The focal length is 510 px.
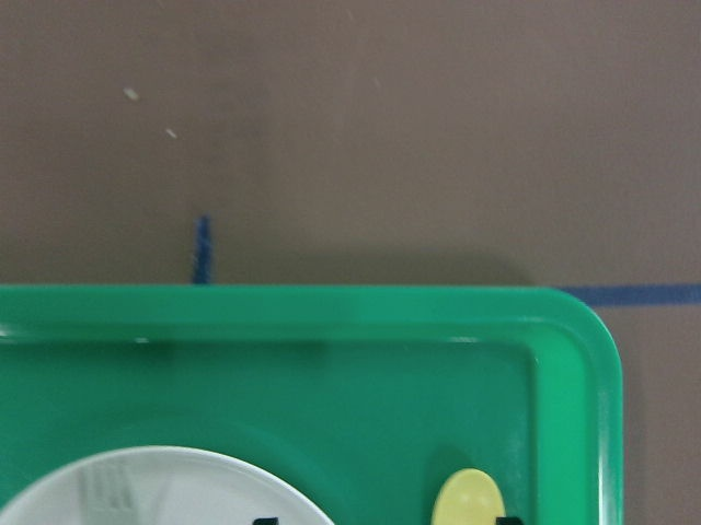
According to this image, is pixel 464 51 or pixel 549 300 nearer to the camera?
pixel 549 300

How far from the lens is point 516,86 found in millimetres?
222

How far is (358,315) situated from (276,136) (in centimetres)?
8.5

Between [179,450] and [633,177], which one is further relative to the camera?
[633,177]

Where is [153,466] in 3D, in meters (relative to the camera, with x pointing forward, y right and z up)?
(0.206, -0.080, -0.082)

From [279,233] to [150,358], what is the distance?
0.244ft

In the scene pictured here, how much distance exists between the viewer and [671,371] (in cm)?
22.8

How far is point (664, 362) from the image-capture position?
228mm

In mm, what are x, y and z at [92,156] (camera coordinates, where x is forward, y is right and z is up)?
(210, -107, 45)

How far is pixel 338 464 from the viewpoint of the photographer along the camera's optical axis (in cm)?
21.7

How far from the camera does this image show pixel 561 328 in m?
0.203

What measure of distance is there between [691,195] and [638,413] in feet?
0.334

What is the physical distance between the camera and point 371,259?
0.216 m

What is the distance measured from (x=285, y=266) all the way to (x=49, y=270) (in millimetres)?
96

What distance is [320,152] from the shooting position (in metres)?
0.215

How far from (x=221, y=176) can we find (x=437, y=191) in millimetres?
92

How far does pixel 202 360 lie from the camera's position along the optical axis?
0.696ft

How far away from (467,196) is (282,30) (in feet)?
0.347

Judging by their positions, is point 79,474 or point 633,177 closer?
point 79,474

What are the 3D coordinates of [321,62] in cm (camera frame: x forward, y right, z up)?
(21.6, -1.2, 8.6)

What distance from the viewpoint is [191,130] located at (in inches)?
8.39
